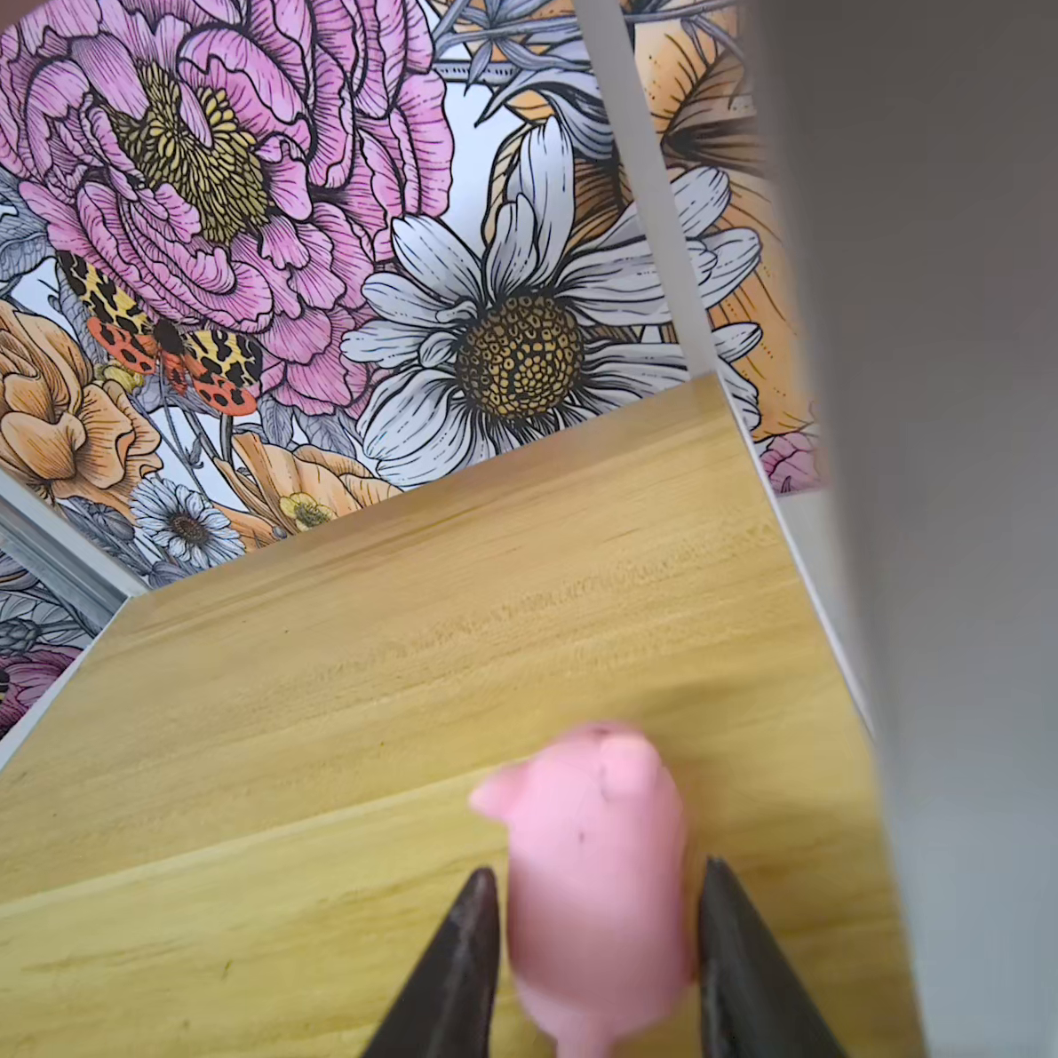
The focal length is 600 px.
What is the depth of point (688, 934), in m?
0.088
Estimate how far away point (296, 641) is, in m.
0.208
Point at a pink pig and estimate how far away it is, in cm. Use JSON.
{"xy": [588, 807], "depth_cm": 8.5}
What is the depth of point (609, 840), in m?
0.083
